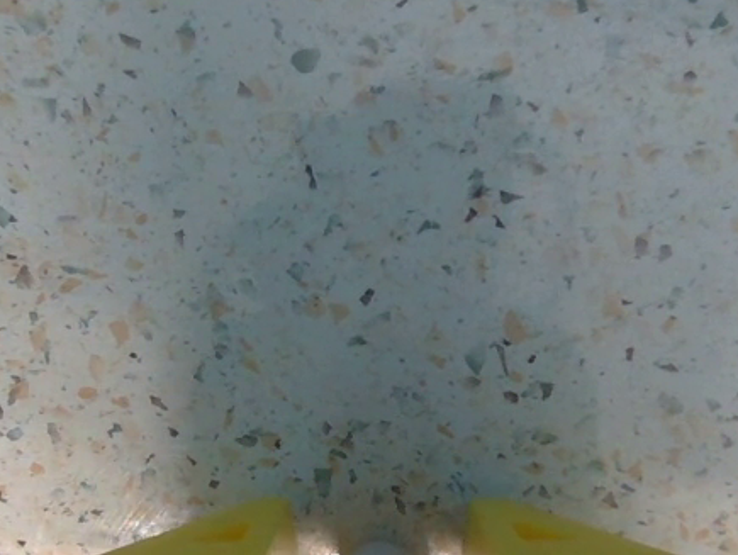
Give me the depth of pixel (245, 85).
86 millimeters.
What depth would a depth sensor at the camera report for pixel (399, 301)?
89 millimeters.
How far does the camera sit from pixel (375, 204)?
87 millimeters.
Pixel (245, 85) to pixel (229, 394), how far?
42 millimeters.
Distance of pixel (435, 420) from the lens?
92 millimeters.
